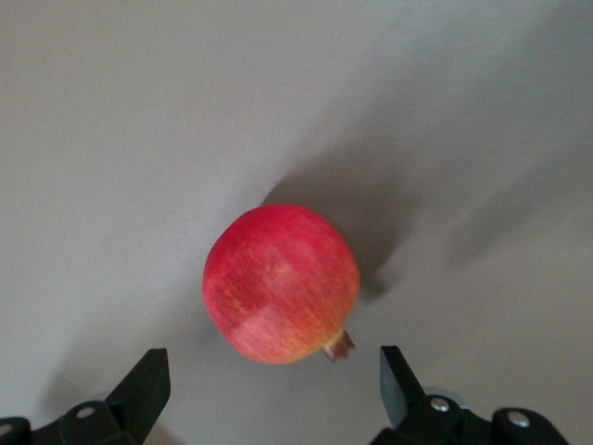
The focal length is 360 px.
Find the distance between the spot at pixel (x=557, y=159) and the camera.
Options: 8.3 centimeters | 16.4 centimeters | 32.5 centimeters
16.4 centimeters
Estimate how far from the lens the spot at pixel (x=322, y=179) is.
Options: 38.6 centimeters | 19.7 centimeters
19.7 centimeters
In the actual world, the spot at pixel (x=523, y=95) is how far from the spot at pixel (x=407, y=254)?
Options: 5.9 centimeters | 9.4 centimeters
9.4 centimeters
Who is nearer to the camera, the spot at pixel (x=523, y=95) or the spot at pixel (x=201, y=110)?
Options: the spot at pixel (x=201, y=110) | the spot at pixel (x=523, y=95)
the spot at pixel (x=523, y=95)
How far does the spot at pixel (x=498, y=176) lie from the point of view of this shot?
Options: 26.4 centimeters | 17.3 centimeters
17.3 centimeters
I'd like to know the distance between the spot at pixel (x=322, y=179) and the spot at pixel (x=568, y=334).
Options: 8.6 centimeters | 27.8 centimeters | 15.5 centimeters | 4.8 centimeters
15.5 centimeters
